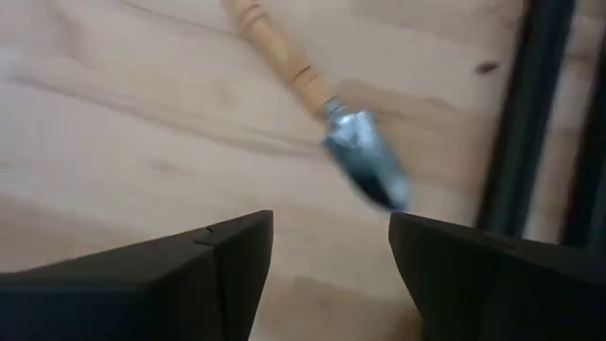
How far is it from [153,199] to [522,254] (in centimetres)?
20.2

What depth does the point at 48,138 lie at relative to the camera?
0.208 metres

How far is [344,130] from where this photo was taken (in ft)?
0.653

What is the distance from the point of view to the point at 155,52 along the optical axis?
0.697 feet

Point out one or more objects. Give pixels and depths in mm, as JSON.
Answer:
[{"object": "black frame rail", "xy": [519, 114], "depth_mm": 197}]

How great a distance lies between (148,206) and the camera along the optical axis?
0.201m

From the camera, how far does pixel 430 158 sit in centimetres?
20.0

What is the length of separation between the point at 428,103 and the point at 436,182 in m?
0.052

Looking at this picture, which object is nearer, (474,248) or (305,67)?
(474,248)

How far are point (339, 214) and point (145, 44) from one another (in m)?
0.178

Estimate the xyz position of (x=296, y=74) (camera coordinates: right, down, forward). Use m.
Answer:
(-0.004, -0.066, 0.208)

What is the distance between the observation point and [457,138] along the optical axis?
200mm

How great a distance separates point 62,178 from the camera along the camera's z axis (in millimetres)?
205

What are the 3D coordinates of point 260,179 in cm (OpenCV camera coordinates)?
(-2.7, 0.5, 20.2)

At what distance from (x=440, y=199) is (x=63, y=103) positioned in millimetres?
263

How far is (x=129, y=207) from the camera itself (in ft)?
0.661
